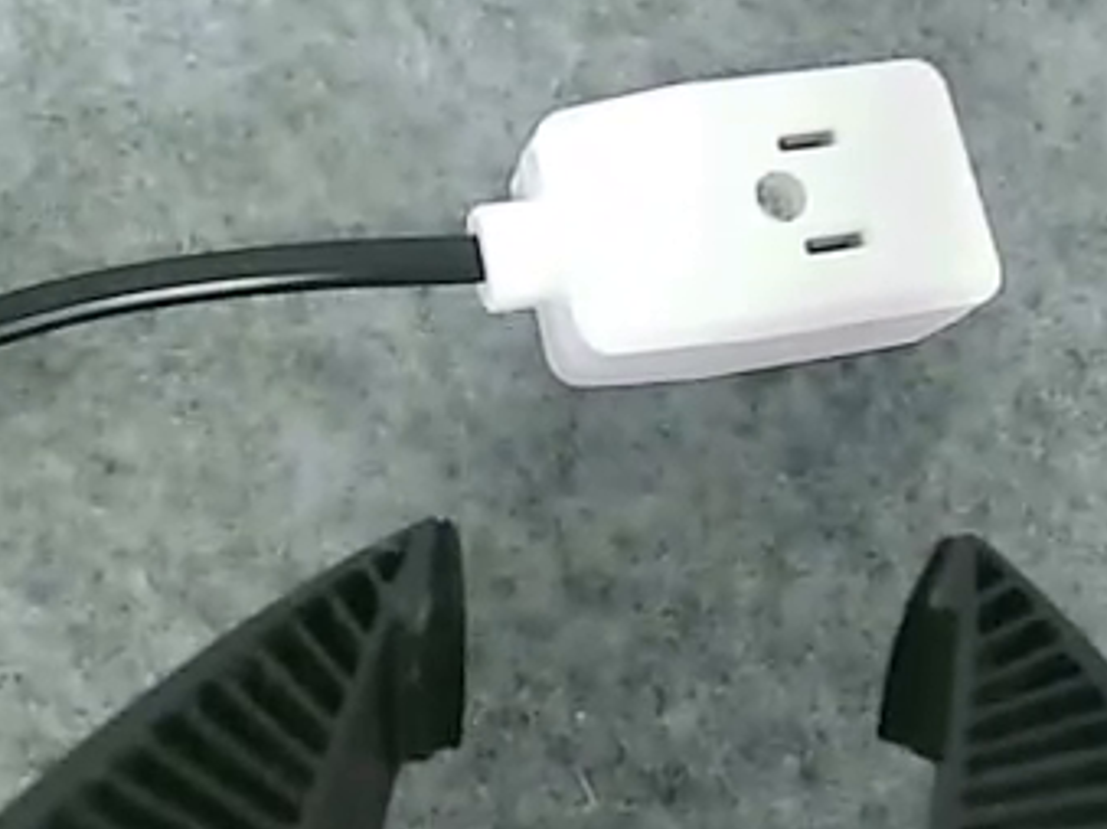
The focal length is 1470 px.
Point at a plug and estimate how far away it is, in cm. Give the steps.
Position in the image: (687, 233)
Edge pixels: (483, 266), (976, 184)
Size in pixels = √((976 - 483)² + (266 - 184)²) = 500 px
Actual size ≈ 5.6 cm
Depth = focal length · actual size / size in pixels = 1470 · 5.6 / 500 = 16.5 cm
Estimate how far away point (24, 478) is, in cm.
15.7
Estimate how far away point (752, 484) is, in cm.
17.2
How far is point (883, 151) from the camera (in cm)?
16.4
